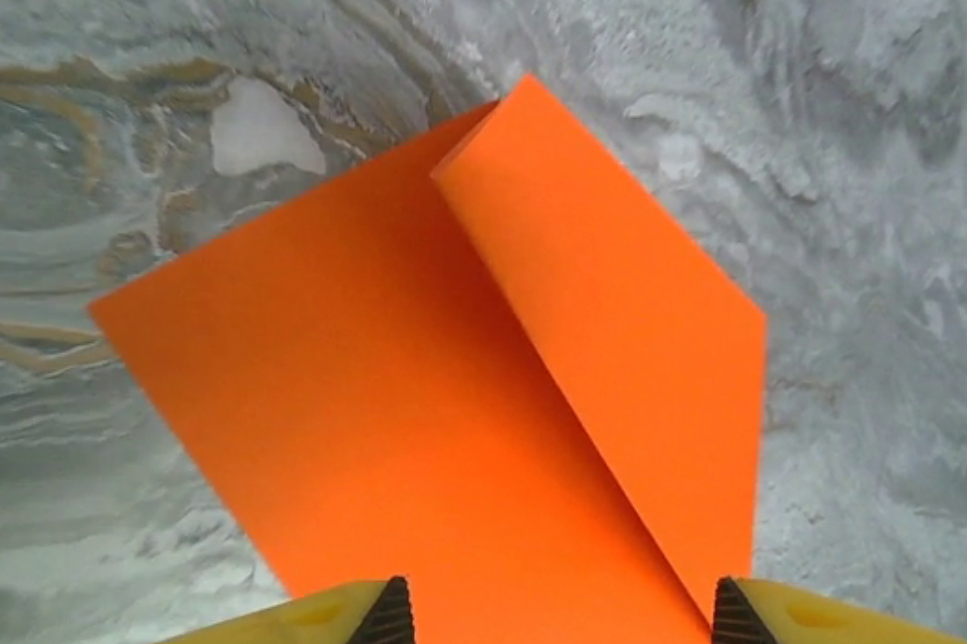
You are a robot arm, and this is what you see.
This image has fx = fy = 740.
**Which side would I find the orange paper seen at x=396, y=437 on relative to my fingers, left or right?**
left

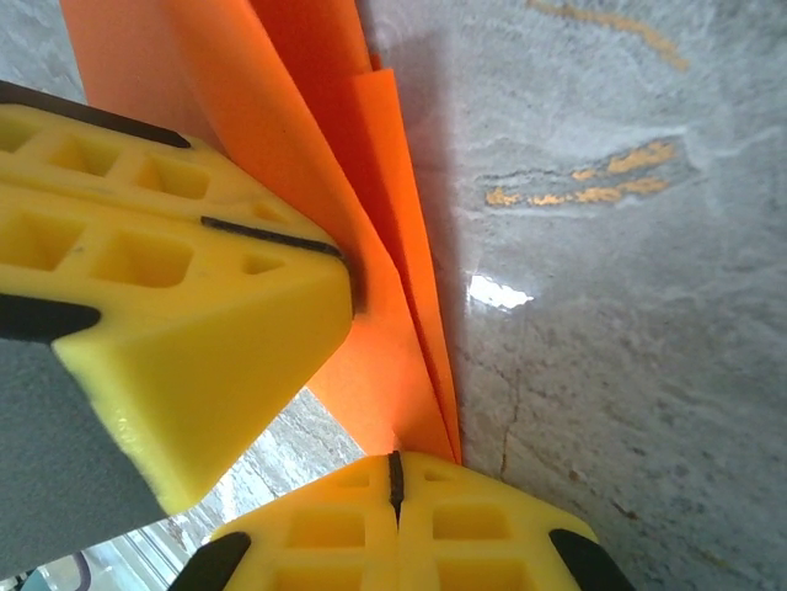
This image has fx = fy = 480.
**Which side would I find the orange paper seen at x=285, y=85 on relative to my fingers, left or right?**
left

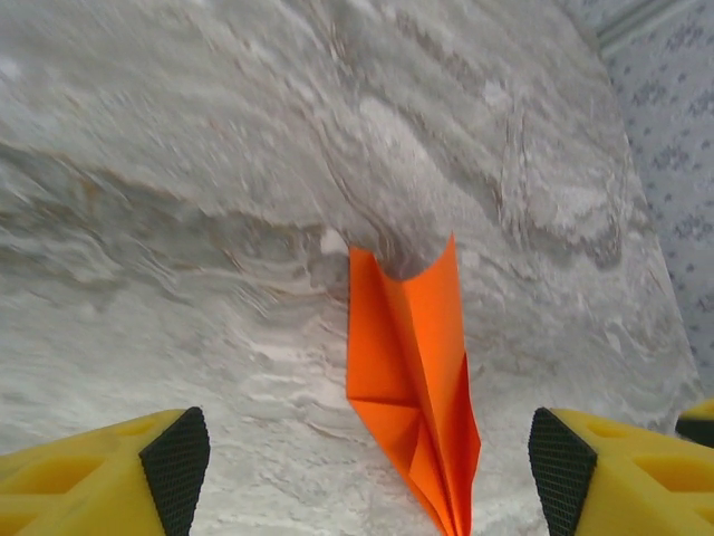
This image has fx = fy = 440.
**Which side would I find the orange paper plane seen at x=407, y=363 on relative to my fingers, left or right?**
right

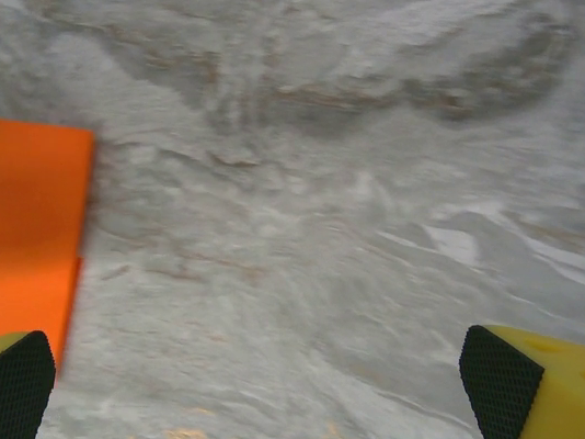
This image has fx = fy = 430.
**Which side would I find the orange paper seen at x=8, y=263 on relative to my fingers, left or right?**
left

